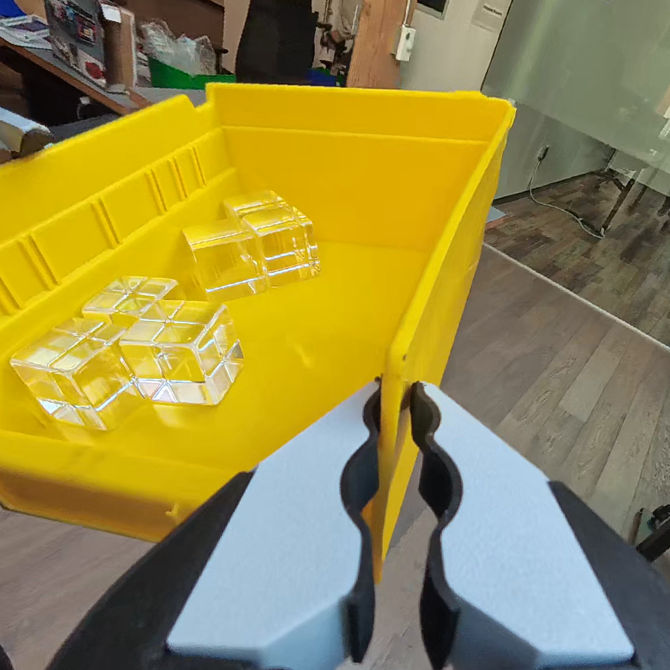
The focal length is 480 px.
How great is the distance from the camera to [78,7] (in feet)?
6.817

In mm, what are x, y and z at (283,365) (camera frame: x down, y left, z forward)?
(20, 26, 267)

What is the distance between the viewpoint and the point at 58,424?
241 millimetres

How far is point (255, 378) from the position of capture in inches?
10.22

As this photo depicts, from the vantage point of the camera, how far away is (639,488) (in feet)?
6.329

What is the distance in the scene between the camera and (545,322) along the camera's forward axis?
3.094m

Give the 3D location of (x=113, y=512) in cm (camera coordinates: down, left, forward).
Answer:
(6.0, 7.1, 15.9)

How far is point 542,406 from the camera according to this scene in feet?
7.567

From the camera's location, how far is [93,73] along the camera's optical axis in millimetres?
2148

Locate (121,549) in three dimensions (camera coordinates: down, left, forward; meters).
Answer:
(0.601, 0.576, 1.316)

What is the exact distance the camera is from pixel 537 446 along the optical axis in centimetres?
203.1

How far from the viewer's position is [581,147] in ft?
11.682

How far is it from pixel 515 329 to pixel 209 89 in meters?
2.826
